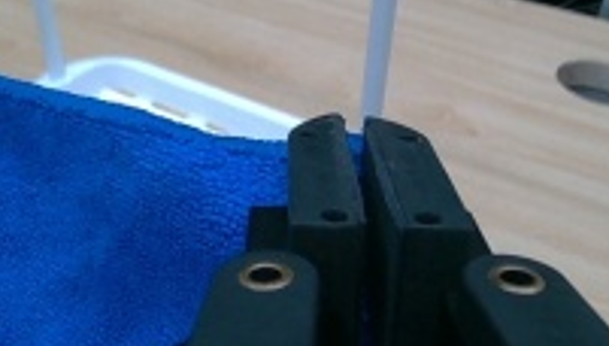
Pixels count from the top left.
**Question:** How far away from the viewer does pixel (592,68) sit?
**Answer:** about 15.1 in

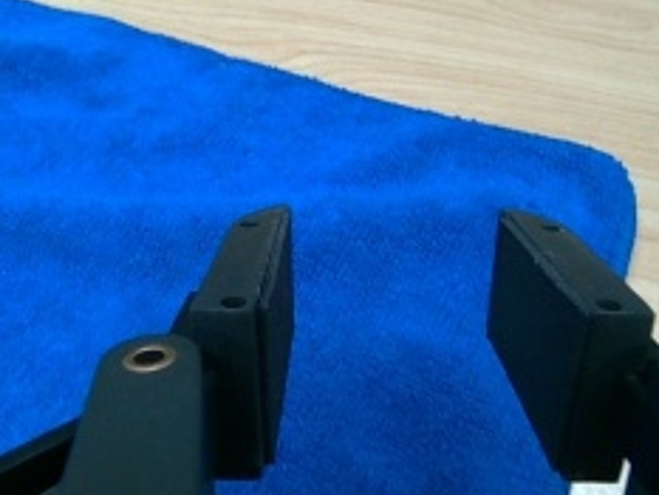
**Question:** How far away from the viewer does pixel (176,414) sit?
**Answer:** about 2.5 in

